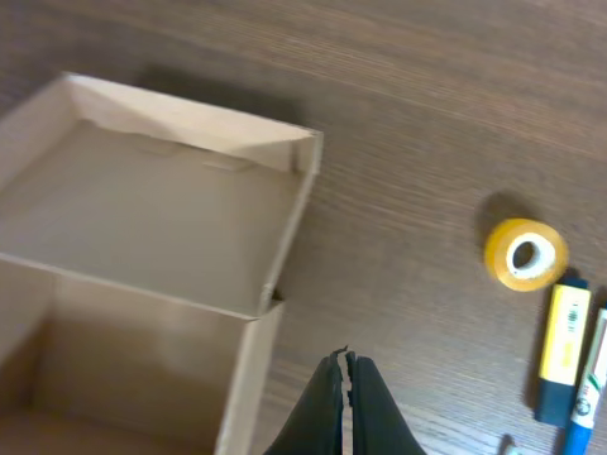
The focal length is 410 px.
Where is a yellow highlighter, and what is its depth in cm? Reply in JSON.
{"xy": [570, 291], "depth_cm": 32.1}
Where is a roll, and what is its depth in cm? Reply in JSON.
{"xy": [525, 277], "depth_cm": 32.0}
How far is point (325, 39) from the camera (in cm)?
34.9
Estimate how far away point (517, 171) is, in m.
0.341
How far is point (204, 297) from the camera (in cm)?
24.7
